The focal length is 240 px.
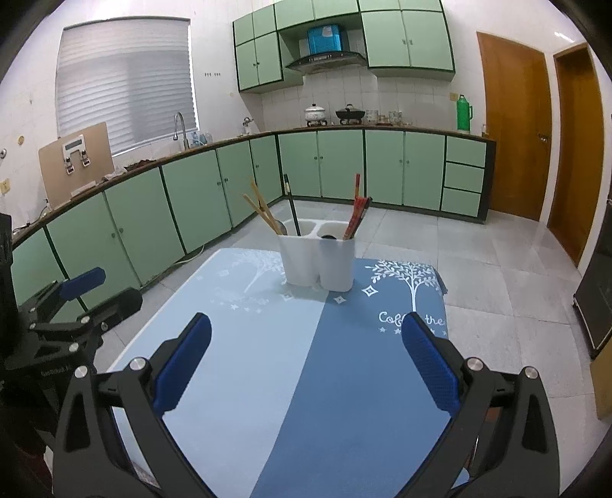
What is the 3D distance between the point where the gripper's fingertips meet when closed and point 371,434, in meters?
0.227

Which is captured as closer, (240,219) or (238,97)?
(240,219)

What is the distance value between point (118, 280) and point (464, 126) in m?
2.821

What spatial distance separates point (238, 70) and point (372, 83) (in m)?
1.558

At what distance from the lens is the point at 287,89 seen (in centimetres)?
242.5

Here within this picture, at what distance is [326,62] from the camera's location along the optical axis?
1777 millimetres

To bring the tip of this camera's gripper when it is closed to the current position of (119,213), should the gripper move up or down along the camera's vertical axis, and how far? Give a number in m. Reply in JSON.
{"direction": "up", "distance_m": 0.262}

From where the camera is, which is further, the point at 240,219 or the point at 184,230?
the point at 240,219

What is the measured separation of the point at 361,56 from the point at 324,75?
0.679m

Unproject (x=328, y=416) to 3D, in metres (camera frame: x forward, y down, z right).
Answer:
(0.251, 0.217, 0.028)

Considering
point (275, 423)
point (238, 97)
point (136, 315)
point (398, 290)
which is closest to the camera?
point (275, 423)

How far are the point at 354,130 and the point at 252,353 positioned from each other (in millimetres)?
2047

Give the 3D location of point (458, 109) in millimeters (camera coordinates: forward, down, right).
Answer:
(1408, -1194, 1281)

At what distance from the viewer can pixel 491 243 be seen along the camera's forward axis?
144.5cm

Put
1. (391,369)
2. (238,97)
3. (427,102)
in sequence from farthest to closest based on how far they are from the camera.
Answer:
(238,97) → (427,102) → (391,369)

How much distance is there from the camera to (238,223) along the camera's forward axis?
2.001 meters

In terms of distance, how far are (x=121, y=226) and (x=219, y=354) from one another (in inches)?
50.50

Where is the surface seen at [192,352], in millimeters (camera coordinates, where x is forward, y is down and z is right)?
(91, 46, -52)

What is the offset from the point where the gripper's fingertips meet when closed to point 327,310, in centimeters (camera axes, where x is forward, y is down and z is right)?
(29.5, 7.5, 3.7)

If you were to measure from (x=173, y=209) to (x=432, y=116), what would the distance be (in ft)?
8.301

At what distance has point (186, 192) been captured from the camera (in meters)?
1.490

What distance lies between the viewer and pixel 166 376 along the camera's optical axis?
67 millimetres

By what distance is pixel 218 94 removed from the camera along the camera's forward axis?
2037 millimetres

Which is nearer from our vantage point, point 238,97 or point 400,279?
point 400,279

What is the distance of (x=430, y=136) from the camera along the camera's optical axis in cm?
159.7

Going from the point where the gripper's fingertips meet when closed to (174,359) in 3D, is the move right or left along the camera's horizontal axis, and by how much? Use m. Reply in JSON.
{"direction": "left", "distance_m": 0.054}

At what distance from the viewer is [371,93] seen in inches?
80.84
